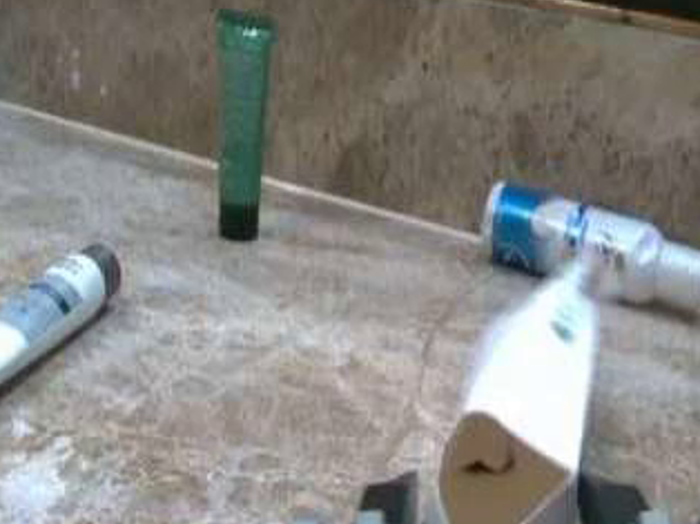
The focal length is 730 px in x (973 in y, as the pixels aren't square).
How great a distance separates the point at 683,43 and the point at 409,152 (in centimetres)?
19.3

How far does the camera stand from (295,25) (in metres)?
0.55

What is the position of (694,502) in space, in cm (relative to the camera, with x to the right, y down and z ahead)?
(12.9, 6.8, 25.6)

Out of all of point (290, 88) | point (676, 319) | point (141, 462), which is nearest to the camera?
point (141, 462)

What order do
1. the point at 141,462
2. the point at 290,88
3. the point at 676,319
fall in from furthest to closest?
the point at 290,88
the point at 676,319
the point at 141,462

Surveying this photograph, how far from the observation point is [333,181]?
0.55 meters

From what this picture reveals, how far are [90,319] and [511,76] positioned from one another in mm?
283

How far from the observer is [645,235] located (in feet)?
1.35

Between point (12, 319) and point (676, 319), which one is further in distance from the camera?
point (676, 319)

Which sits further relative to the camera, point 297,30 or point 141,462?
point 297,30

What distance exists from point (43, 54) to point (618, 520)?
0.63m

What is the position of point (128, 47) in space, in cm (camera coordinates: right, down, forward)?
(-17.7, -13.1, 62.9)

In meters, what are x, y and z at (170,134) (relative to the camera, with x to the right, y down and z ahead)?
(-0.142, -0.077, 0.620)

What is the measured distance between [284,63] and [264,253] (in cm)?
16.3

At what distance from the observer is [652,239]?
412mm

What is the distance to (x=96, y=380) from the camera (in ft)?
0.98

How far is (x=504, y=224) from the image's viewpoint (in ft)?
1.48

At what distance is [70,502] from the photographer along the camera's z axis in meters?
0.23

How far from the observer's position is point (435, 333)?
365mm

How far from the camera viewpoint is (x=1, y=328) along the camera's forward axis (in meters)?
0.29

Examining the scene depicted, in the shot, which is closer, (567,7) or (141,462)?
(141,462)

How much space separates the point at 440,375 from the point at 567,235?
14.6cm

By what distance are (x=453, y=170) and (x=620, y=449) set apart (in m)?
0.25
